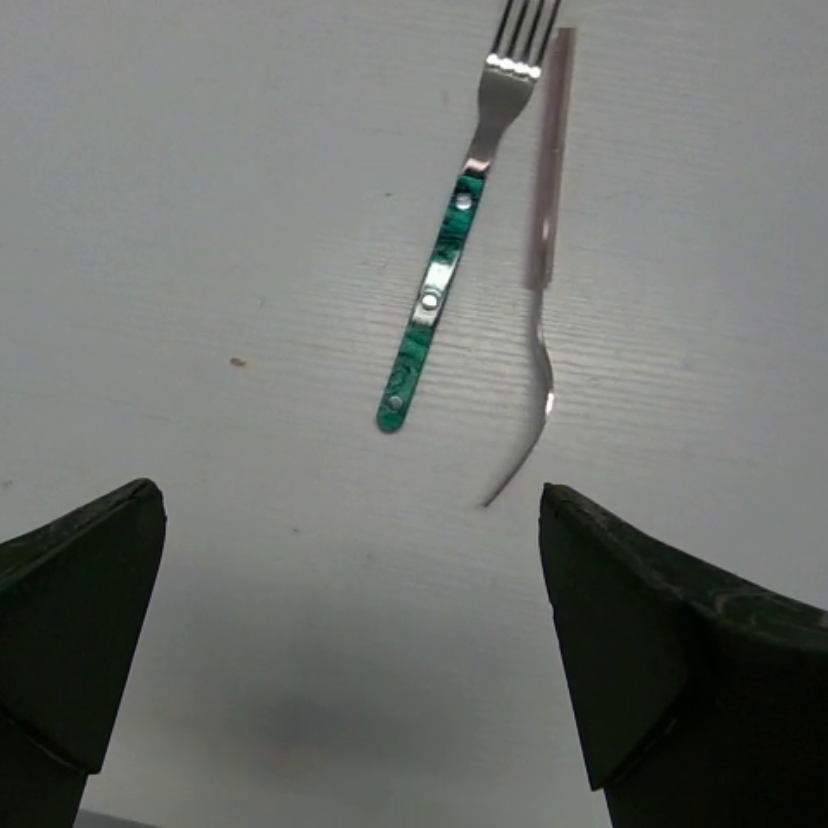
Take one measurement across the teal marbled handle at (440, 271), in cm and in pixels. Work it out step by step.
Actual size ≈ 11.8 cm
Endpoints: (385, 432), (474, 174)
Apparent size = √((474 - 385)² + (432 - 174)²) = 273 px
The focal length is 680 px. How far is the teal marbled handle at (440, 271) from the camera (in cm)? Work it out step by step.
Distance from the camera = focal length × actual size / apparent size = 680 × 11.8 / 273 = 29.4 cm
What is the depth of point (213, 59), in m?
0.315
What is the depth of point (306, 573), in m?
0.296
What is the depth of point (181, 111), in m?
0.315
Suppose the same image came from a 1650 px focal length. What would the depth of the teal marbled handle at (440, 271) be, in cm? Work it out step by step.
Distance from the camera = focal length × actual size / apparent size = 1650 × 11.8 / 273 = 71.3 cm
